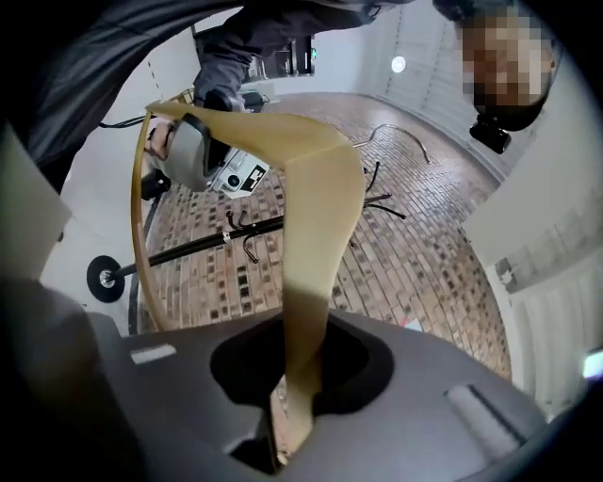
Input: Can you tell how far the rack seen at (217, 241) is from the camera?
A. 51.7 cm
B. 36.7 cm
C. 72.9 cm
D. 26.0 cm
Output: A.
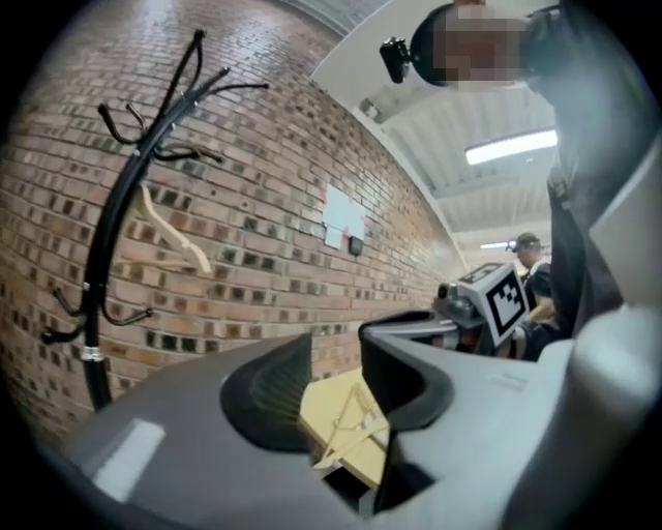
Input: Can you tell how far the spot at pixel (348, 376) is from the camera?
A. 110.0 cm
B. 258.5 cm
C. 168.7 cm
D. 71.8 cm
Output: D.
